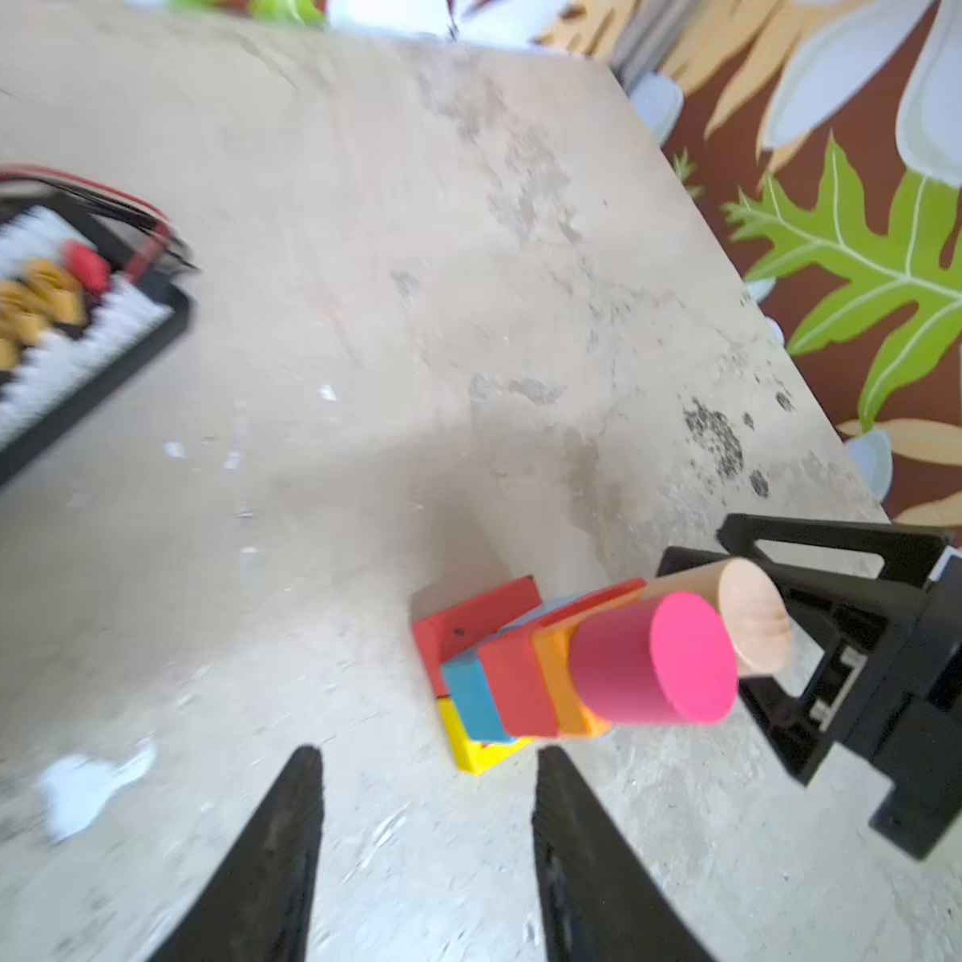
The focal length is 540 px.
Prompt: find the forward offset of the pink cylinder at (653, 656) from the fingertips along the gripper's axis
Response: 35 millimetres

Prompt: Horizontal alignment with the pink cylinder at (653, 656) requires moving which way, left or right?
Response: right

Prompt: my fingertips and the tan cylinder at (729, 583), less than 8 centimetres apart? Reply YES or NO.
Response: NO

